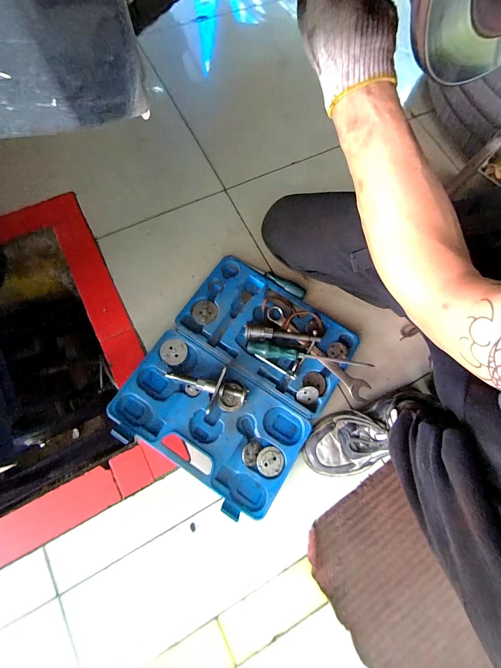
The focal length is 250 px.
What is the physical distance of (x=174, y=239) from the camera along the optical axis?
586mm

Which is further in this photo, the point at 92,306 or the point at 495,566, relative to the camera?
the point at 92,306

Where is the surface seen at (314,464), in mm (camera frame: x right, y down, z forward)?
(113, 231, 451)

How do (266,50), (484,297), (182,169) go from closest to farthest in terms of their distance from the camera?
1. (484,297)
2. (182,169)
3. (266,50)

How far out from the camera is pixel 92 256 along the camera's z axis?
0.55m

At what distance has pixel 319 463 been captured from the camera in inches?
17.60

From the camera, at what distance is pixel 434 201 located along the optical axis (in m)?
0.24

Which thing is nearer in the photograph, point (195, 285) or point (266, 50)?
point (195, 285)

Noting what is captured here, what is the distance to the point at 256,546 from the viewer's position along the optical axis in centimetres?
60.7

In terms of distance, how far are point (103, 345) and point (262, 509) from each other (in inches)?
17.08

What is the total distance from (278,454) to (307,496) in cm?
46.8

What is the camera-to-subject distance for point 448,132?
0.66m

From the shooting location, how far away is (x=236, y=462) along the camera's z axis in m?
0.47

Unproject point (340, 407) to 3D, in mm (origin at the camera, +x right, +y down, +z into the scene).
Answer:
(183, 149, 517)

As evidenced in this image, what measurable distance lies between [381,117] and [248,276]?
35.0 cm

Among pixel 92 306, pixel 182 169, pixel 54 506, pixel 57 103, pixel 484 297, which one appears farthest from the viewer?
pixel 182 169

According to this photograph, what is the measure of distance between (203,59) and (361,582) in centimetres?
122.6

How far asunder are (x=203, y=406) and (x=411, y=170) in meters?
0.45

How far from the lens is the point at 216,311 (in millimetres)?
533

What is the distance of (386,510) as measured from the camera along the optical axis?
46.2 cm

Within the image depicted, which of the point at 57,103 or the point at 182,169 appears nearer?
the point at 57,103

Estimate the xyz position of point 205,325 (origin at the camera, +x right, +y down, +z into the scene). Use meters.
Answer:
(-0.091, -0.018, 0.520)

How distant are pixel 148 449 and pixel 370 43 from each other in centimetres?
61.8
